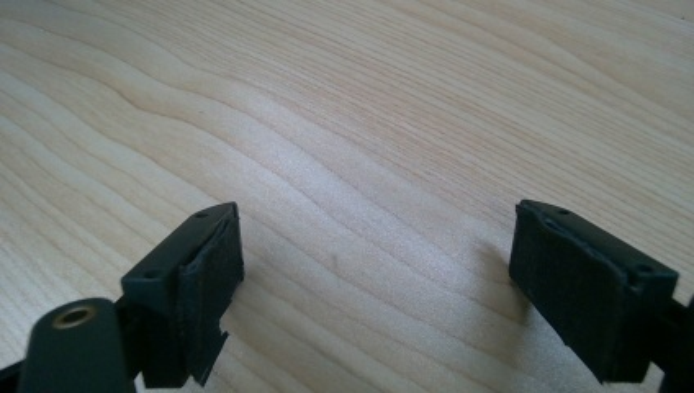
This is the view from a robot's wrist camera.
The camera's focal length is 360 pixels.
Prompt: Of the two, point 298,290 and point 56,71, which is closest to the camera?
Response: point 298,290

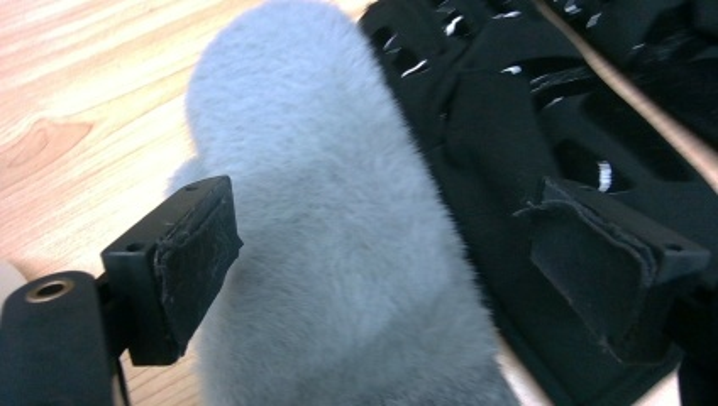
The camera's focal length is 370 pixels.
Prompt: Of the two, point 590,166 and point 68,183, which is closest to the camera?
Response: point 590,166

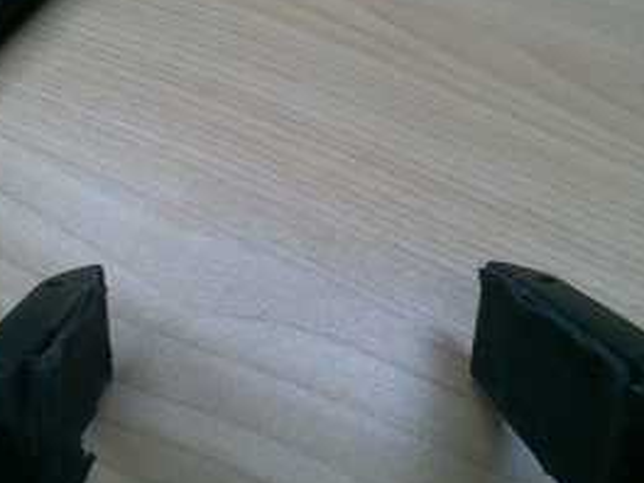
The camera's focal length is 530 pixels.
Prompt: Of the two, point 116,33 and point 500,285, which is closest to the camera?
Response: point 500,285

